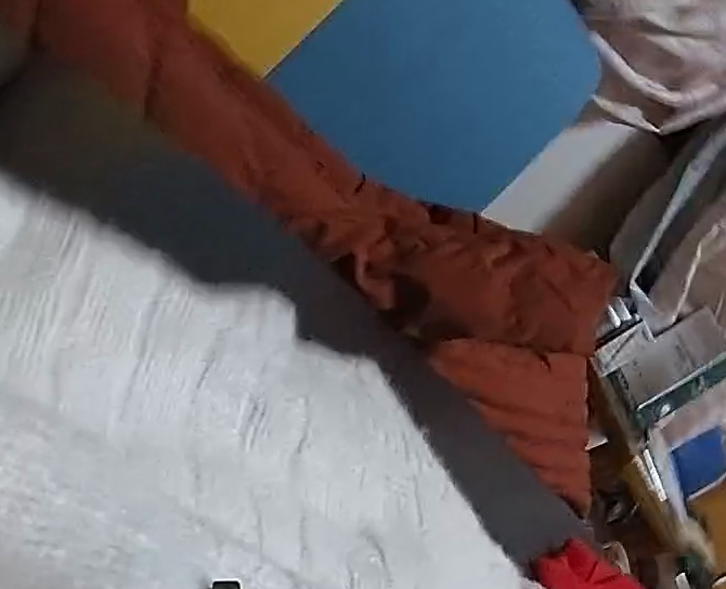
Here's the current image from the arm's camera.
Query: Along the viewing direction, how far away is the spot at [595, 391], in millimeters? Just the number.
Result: 1184
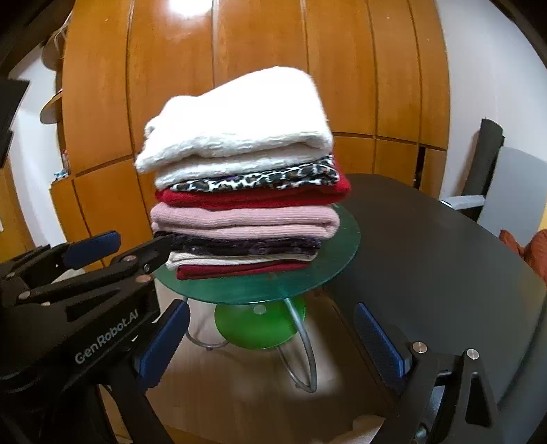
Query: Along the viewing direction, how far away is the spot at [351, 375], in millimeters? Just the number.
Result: 549
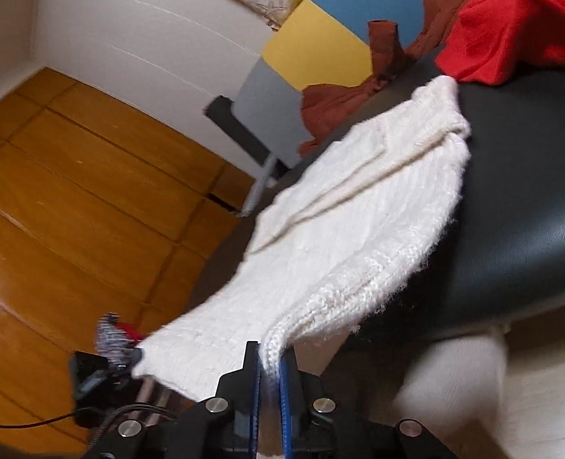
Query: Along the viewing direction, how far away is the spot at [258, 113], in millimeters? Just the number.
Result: 1311
